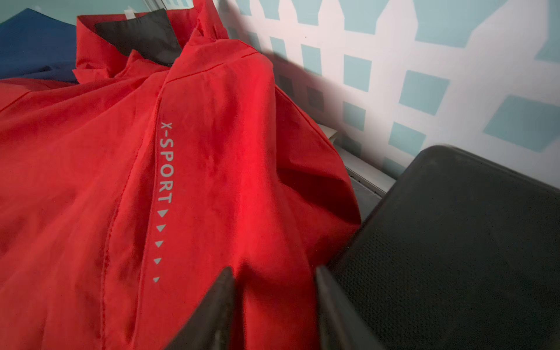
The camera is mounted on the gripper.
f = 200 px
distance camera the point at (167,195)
12.1 centimeters
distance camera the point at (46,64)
28.1 centimeters
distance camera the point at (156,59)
28.2 centimeters
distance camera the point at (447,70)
14.8 centimeters
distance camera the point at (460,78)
14.5 centimeters
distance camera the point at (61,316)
9.8 centimeters
